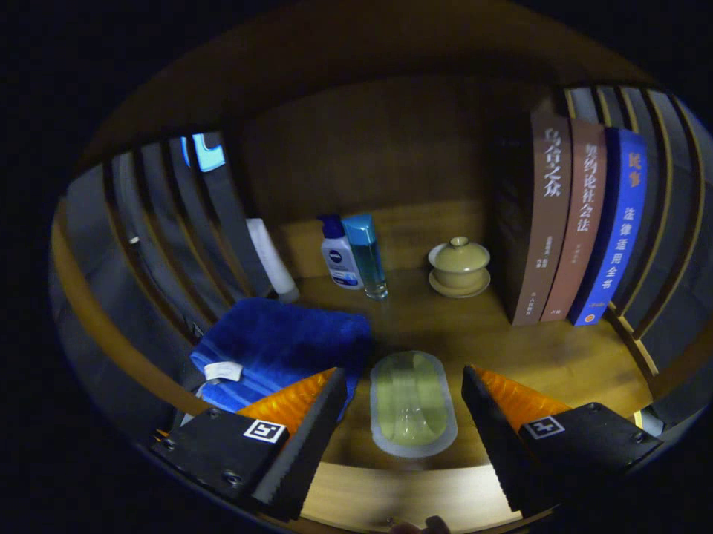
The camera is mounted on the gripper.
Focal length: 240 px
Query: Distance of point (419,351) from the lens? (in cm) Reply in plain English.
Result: In this image, the depth of point (419,351) is roughly 25 centimeters.
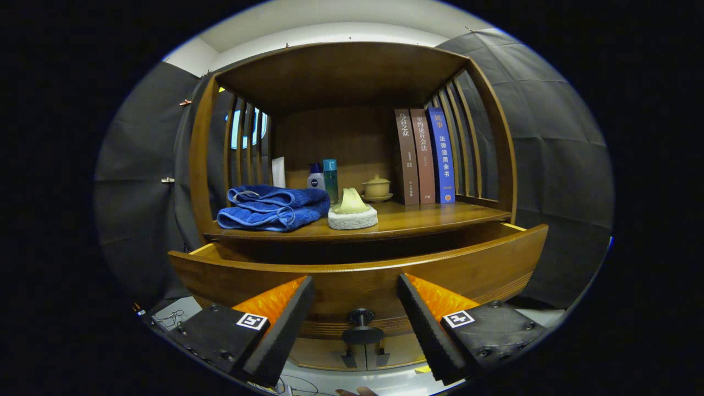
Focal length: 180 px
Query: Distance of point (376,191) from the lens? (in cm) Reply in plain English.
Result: In this image, the depth of point (376,191) is roughly 47 centimeters.
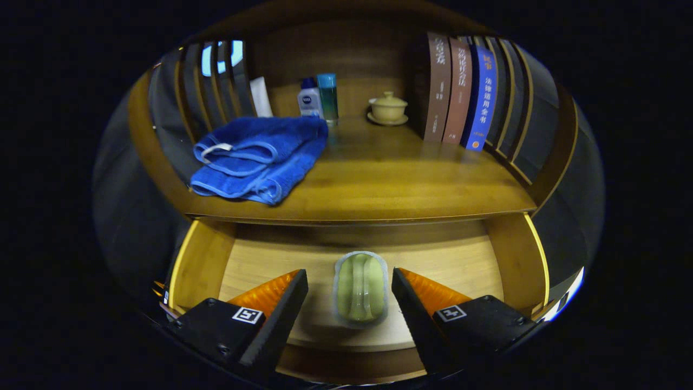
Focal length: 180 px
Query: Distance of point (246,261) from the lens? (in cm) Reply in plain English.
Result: In this image, the depth of point (246,261) is roughly 26 centimeters.
